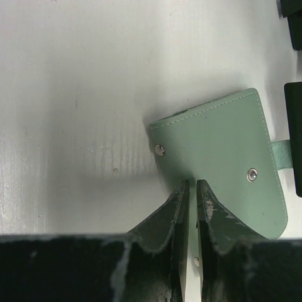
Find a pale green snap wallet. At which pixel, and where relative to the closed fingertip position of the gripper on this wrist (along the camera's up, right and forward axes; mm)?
[218, 157], offset (15, 17, 9)

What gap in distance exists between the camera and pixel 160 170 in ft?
0.519

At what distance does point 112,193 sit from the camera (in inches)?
5.84

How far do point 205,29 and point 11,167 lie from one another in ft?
0.434

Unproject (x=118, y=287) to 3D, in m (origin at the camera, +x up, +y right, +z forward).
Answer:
(-0.015, -0.003, 0.031)

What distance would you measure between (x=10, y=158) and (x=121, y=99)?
5.8 cm

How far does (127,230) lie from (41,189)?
4.8cm

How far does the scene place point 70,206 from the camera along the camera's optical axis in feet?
0.462

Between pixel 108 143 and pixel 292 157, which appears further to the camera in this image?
pixel 292 157

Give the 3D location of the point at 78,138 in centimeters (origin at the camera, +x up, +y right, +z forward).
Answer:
(0.6, -3.5, 14.2)

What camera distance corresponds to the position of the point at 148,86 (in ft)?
0.508

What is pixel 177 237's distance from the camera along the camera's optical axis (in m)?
0.079

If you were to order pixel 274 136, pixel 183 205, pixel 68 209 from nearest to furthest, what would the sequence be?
pixel 183 205
pixel 68 209
pixel 274 136

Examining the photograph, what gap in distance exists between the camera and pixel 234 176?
0.529ft

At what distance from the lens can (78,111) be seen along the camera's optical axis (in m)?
0.141

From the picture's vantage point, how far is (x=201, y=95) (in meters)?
0.168

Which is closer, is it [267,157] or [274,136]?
[267,157]

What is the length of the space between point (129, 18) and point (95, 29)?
0.021 metres
